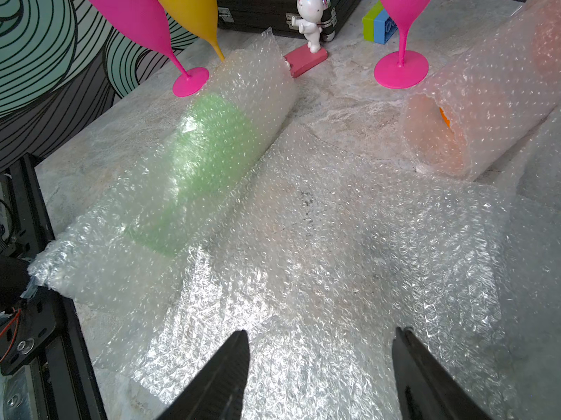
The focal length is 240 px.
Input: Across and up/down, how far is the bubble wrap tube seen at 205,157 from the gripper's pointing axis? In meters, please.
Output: Shift 0.117 meters to the left and 0.022 meters up.
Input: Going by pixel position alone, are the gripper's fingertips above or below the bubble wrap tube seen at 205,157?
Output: In the camera image, the gripper's fingertips are below the bubble wrap tube seen at 205,157.
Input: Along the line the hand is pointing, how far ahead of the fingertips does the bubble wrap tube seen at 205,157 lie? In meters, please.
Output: Close to 0.185 meters.
